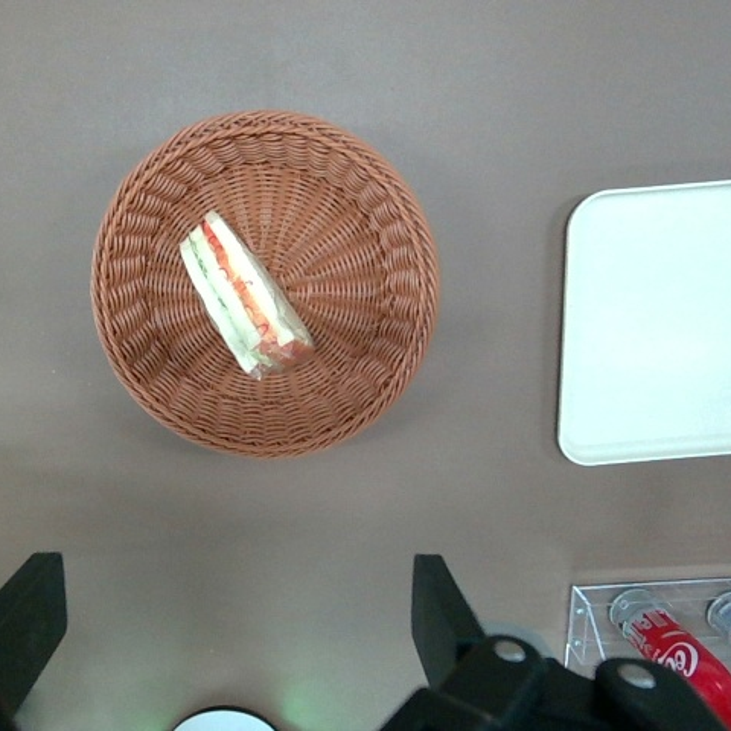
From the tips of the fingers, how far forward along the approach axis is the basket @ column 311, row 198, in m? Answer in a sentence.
The forward offset of the basket @ column 311, row 198 from the gripper's fingertips along the gripper's axis is 0.380 metres.
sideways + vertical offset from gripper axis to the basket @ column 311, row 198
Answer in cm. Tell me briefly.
The gripper should go 3.5 centimetres right and 14.4 centimetres up.
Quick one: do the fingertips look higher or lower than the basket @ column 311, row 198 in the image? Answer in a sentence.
In the image, the fingertips appear lower than the basket @ column 311, row 198.
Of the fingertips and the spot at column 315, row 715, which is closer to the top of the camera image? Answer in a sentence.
The fingertips are nearer the top of the camera image than the spot at column 315, row 715.
